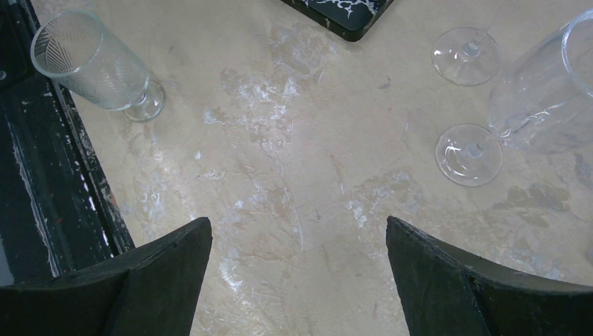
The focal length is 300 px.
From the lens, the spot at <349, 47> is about 36.2 cm away.
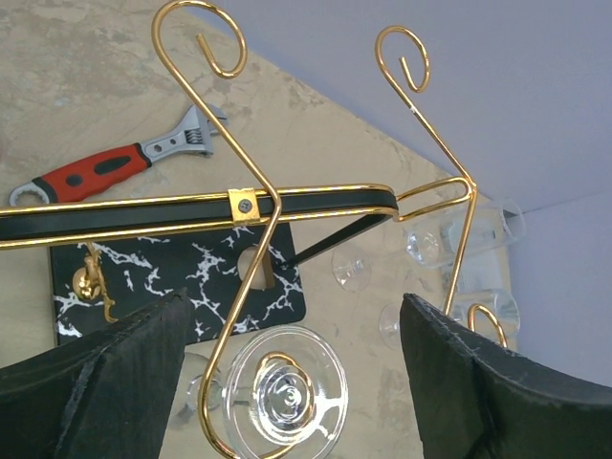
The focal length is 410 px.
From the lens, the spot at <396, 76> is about 61.9 cm away.
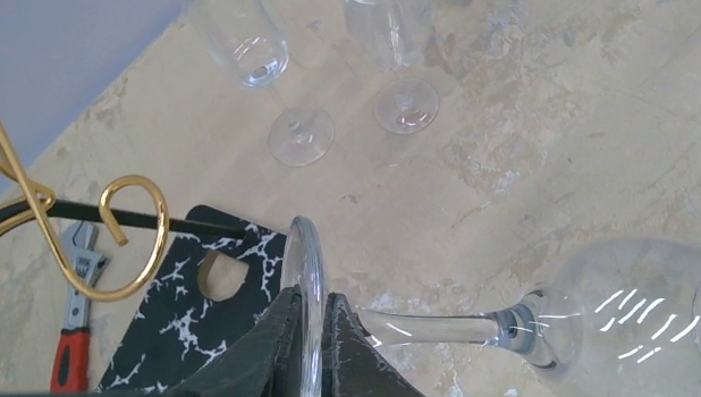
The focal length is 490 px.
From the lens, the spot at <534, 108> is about 48.9 cm away.
